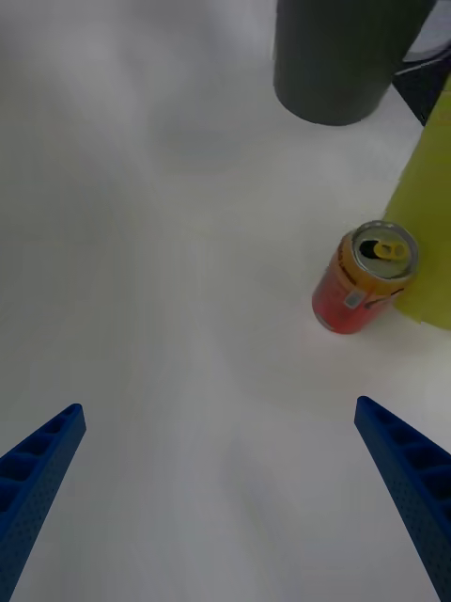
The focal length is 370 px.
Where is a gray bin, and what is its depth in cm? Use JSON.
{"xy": [344, 56], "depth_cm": 41.6}
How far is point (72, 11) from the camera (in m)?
0.595
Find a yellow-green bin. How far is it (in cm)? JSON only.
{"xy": [427, 227], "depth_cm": 29.9}
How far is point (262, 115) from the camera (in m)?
0.516
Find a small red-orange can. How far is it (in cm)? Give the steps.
Position in the image: (362, 279)
Endpoints: (331, 260), (396, 295)
Size in pixels = sqrt((396 - 331)**2 + (295 - 260)**2) = 74 px
True size ~ 5.8 cm
Depth = focal length * true size / size in pixels = 370 * 5.8 / 74 = 29.0 cm
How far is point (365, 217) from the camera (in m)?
0.442
